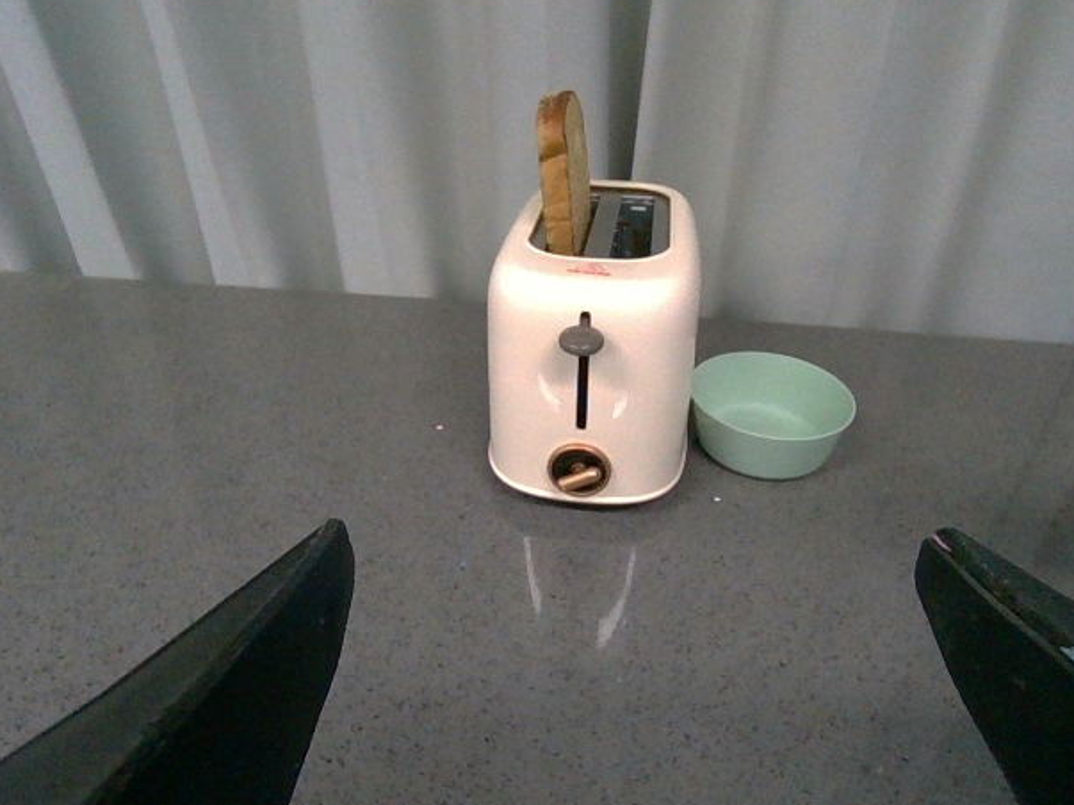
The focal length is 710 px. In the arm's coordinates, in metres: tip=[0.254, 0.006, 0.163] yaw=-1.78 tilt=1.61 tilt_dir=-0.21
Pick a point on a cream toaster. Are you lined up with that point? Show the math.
Cream toaster: pixel (592, 332)
Spot straight below the gripper: below the image
Gap right in the image ~ 0.007 m
Gap up in the image ~ 0.268 m
Image right, in the arm's axes = (cos(yaw), sin(yaw)) = (cos(-1.78), sin(-1.78)) = (-0.208, -0.978)
Image up, in the arm's axes = (-sin(yaw), cos(yaw)) = (0.978, -0.208)
Move = gap right * image right + gap up * image up = 0.007 * (-0.208, -0.978) + 0.268 * (0.978, -0.208) = (0.261, -0.063) m
Goal = tip + move = (0.254, 0.006) + (0.261, -0.063) = (0.515, -0.057) m
Distance to move = sqrt(0.261**2 + (-0.063)**2) = 0.268 m
Lined up (within 0.02 m)? 0.268 >= 0.02, so no
